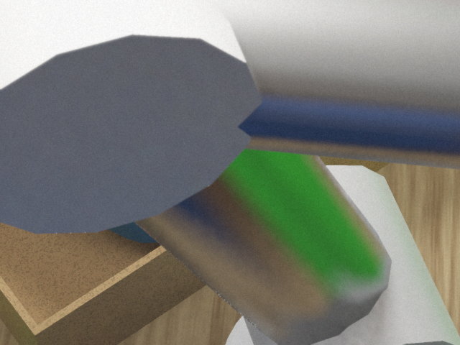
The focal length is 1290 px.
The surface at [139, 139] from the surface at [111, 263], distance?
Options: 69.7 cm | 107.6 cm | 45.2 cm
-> 45.2 cm
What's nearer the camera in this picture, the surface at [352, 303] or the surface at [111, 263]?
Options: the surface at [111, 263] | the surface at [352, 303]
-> the surface at [352, 303]
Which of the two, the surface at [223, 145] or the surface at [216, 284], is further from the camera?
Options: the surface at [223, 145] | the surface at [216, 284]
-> the surface at [216, 284]
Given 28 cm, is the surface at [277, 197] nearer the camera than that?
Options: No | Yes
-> No
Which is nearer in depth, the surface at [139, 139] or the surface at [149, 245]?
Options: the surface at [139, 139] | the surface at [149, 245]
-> the surface at [139, 139]
